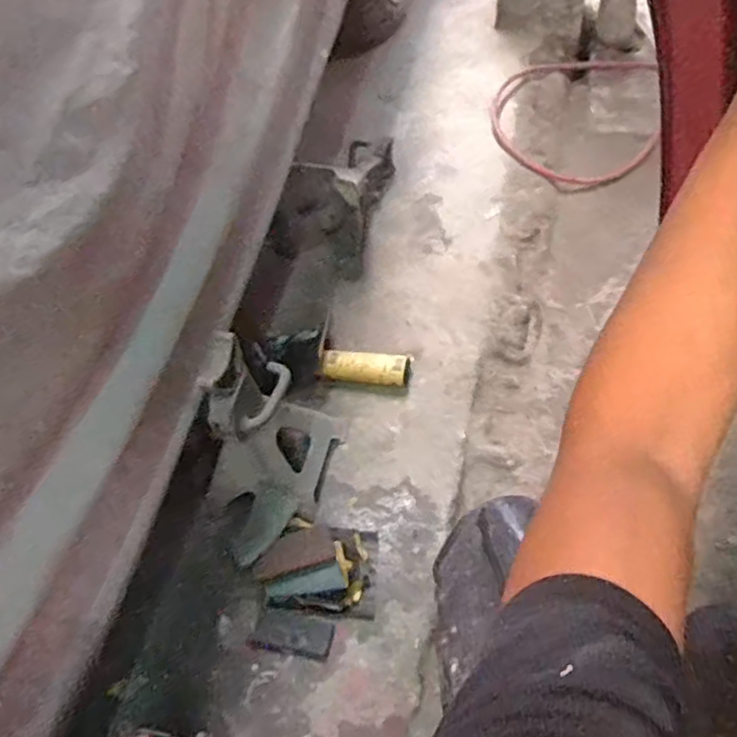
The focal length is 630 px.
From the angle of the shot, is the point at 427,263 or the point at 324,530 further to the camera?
the point at 427,263

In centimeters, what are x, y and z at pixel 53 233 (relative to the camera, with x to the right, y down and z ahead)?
(-27.5, -11.8, 55.5)

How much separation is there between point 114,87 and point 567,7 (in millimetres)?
1366

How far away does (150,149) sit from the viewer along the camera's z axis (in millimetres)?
699

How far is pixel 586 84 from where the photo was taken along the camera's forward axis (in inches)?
61.72

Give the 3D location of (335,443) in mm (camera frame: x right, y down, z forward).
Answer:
(-52, 119, 1005)

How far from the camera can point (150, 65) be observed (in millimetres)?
675

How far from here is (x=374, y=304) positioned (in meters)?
1.206

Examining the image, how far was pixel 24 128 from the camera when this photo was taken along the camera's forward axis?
1.724ft

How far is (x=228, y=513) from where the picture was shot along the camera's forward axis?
0.956 metres

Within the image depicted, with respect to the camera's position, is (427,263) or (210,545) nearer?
(210,545)

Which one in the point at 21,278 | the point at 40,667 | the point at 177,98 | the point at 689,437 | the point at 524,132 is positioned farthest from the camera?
the point at 524,132

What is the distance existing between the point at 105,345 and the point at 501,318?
67.7 cm

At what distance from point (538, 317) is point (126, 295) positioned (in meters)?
0.738

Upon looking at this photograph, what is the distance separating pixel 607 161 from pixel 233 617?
1223mm

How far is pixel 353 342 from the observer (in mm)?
1160

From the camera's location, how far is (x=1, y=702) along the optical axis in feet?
1.835

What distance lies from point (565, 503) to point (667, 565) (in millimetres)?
52

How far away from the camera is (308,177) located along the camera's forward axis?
126.6 cm

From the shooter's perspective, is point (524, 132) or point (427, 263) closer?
point (427, 263)

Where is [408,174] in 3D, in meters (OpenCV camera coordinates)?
(0.089, -0.426, 1.394)

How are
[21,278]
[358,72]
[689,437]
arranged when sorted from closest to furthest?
[689,437] → [21,278] → [358,72]

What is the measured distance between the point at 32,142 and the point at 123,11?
0.196 m
